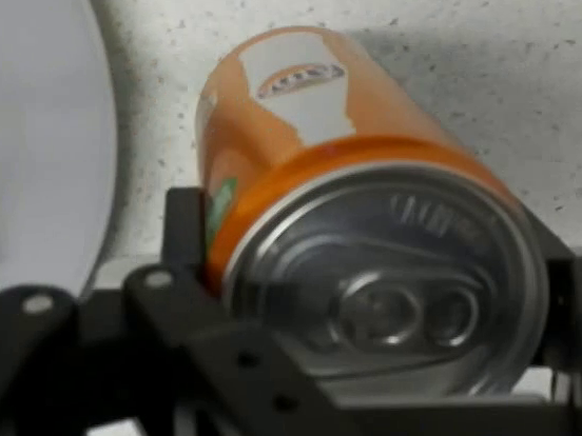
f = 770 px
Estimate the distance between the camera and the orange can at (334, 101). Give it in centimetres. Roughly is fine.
Approximately 15 cm.
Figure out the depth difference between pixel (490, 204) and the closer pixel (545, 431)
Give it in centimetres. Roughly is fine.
Approximately 4 cm.
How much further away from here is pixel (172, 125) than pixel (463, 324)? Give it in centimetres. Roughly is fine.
Approximately 11 cm.
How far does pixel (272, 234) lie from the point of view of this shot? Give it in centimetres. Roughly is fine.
Approximately 13 cm.
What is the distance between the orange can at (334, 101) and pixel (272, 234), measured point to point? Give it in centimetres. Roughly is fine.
Approximately 3 cm.
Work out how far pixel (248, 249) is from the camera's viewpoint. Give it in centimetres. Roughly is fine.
Approximately 13 cm.
